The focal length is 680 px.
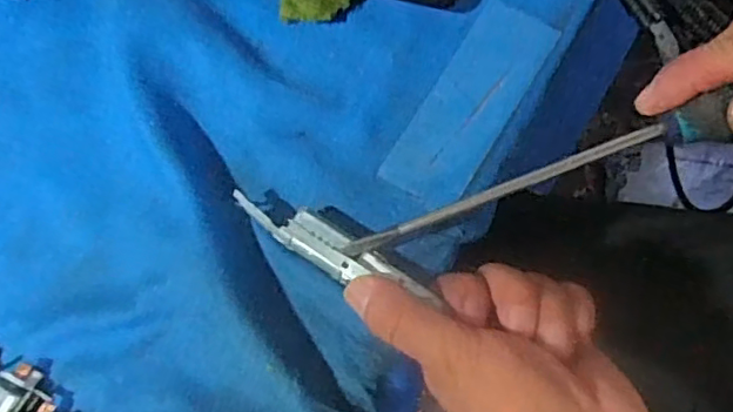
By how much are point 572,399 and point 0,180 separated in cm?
29.4

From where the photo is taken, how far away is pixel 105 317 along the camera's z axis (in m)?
0.324

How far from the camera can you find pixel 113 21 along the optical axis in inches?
14.20

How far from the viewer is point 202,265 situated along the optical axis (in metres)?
0.312

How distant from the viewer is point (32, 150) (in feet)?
1.196

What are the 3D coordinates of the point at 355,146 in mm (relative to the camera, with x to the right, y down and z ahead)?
(-4, -29, 336)

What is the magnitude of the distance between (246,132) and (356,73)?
0.203 feet

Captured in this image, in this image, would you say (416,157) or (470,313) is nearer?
(470,313)

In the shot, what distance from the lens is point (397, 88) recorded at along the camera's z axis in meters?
0.343

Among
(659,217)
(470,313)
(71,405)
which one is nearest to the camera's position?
(470,313)

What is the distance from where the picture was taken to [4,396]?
0.308 m

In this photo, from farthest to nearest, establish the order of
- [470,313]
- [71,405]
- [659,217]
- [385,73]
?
[659,217] → [385,73] → [71,405] → [470,313]

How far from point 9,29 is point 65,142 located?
73mm

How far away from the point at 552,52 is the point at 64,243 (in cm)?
25.4

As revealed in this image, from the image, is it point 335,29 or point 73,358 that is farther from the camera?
point 335,29

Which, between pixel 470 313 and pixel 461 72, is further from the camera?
pixel 461 72

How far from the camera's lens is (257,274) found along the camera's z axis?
0.314 metres

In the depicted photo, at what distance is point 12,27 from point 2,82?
3.1 cm

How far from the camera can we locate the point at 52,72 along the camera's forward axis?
1.231 ft

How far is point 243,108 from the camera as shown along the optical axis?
0.345 m

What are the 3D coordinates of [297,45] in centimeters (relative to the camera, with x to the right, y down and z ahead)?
(-3.3, -8.1, 35.6)

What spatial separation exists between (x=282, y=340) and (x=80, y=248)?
0.112 meters

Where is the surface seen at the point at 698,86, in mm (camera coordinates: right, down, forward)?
(131, -47, 256)
